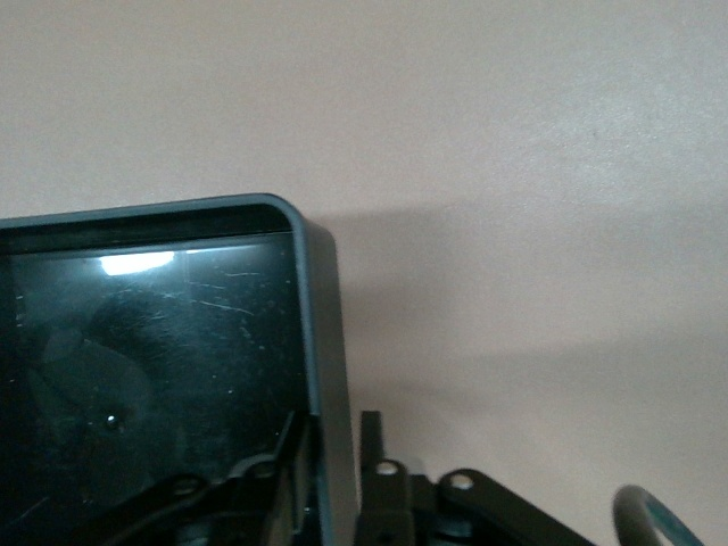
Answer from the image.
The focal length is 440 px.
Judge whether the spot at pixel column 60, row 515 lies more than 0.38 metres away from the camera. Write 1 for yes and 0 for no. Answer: 0
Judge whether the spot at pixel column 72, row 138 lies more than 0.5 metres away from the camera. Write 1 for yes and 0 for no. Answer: 0
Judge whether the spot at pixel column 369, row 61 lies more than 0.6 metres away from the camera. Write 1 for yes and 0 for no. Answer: 0
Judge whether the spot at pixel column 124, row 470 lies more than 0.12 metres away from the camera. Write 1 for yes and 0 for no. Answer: 1
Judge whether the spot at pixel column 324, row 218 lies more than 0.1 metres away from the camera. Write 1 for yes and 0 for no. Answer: 1
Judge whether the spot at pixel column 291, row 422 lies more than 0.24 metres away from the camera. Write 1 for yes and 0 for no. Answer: 0
